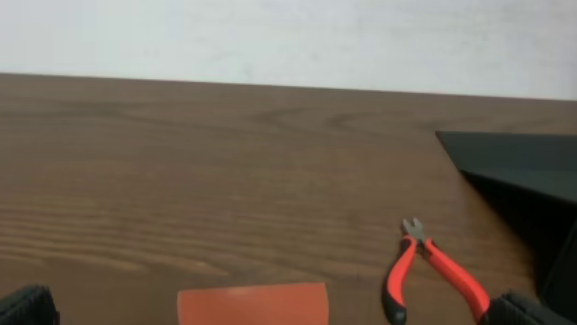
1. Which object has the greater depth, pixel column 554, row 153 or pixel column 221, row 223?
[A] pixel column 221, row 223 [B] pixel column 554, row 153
[B]
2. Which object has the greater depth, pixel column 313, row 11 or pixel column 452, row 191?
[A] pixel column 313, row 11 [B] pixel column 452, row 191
[A]
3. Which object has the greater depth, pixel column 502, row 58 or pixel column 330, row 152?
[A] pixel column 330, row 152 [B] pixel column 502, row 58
[B]
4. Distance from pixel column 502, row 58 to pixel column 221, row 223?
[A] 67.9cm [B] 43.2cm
[B]
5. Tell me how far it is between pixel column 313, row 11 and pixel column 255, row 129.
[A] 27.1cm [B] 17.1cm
[B]
